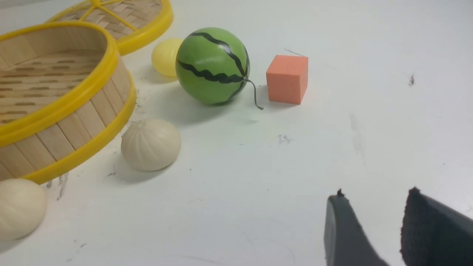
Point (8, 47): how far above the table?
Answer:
It's 5.3 cm up.
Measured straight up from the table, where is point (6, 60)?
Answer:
It's 3.9 cm up.
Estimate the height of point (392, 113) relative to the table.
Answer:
Its height is 0.0 cm.
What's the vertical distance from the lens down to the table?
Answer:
It's 23.0 cm up.
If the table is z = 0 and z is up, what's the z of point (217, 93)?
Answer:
It's 2.8 cm up.
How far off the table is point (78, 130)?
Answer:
It's 3.4 cm up.
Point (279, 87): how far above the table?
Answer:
It's 1.9 cm up.
